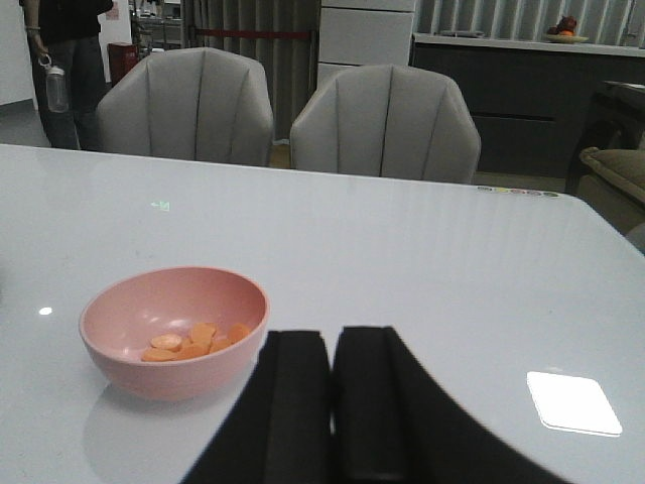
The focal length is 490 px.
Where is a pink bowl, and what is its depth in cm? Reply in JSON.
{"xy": [155, 303], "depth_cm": 41.4}
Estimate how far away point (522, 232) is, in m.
0.697
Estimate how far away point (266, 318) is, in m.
0.366
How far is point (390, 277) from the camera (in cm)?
55.4
